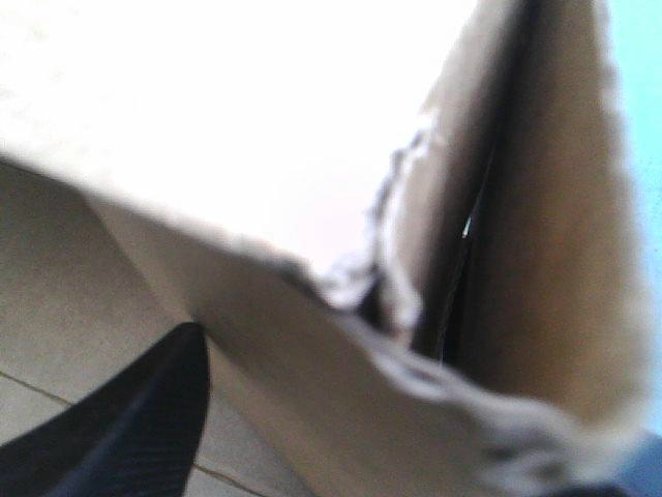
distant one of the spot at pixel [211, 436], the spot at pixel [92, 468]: The spot at pixel [211, 436].
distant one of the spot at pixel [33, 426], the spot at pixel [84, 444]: The spot at pixel [33, 426].
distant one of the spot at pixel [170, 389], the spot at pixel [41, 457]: The spot at pixel [170, 389].
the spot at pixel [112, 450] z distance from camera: 2.8 inches.
